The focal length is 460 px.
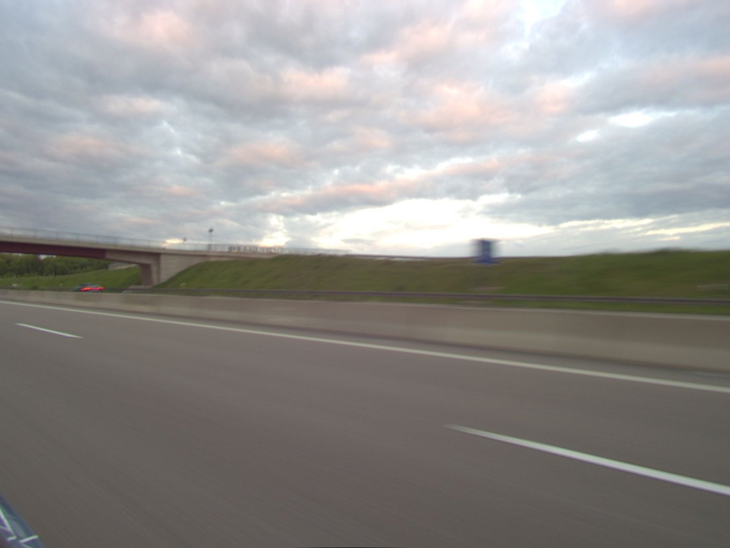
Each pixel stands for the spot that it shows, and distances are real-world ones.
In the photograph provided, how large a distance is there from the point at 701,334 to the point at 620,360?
1.22 meters

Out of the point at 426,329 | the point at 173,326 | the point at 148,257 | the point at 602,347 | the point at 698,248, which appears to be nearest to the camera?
the point at 602,347

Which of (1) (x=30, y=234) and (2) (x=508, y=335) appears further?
(1) (x=30, y=234)

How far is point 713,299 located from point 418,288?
2000 cm

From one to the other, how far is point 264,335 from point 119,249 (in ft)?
203

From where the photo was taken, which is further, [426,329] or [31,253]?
[31,253]

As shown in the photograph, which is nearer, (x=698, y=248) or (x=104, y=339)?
(x=104, y=339)

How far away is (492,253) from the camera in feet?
111

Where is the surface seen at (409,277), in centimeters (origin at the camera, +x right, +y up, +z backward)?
(389, -30, -4020)

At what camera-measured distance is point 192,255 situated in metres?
72.0

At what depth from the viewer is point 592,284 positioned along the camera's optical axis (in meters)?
29.5

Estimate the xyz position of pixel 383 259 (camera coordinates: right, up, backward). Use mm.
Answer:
(2125, 1729, -54515)

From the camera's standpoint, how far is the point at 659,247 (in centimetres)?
2993

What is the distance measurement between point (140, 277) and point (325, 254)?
38.5m

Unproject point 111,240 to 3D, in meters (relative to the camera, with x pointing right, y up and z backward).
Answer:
(-36.20, 4.66, -63.99)

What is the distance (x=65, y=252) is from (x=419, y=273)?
164 ft

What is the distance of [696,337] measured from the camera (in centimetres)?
739

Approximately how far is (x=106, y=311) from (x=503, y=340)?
21.2m

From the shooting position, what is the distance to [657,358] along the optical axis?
24.8 ft

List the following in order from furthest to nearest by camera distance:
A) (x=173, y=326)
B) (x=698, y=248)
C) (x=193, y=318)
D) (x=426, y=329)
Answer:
(x=698, y=248)
(x=193, y=318)
(x=173, y=326)
(x=426, y=329)

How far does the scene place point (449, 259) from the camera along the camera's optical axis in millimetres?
48151

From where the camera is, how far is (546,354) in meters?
8.65

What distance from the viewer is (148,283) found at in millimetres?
70618
